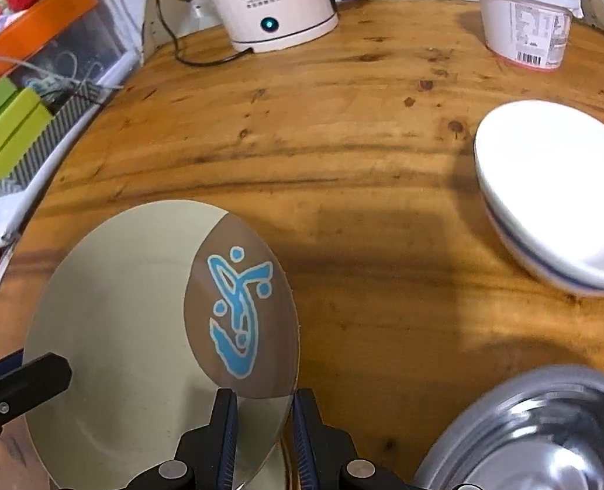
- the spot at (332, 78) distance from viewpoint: 32.0 cm.
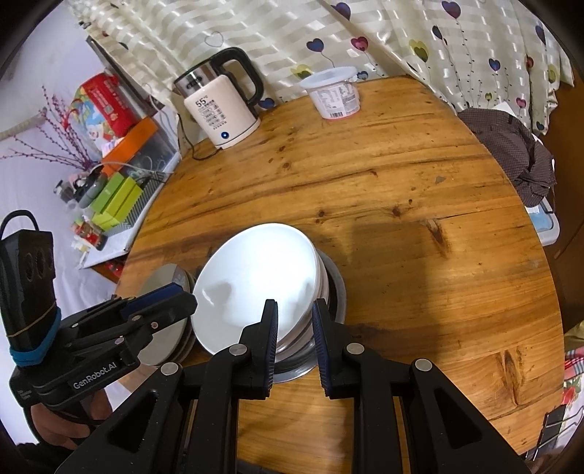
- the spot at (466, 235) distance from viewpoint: 17.4 cm.
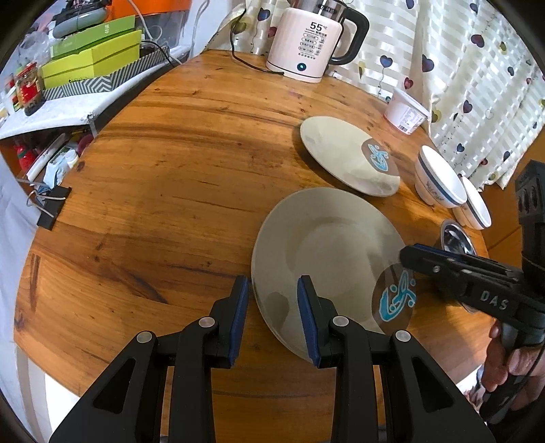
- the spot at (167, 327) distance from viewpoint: 11.7 cm.
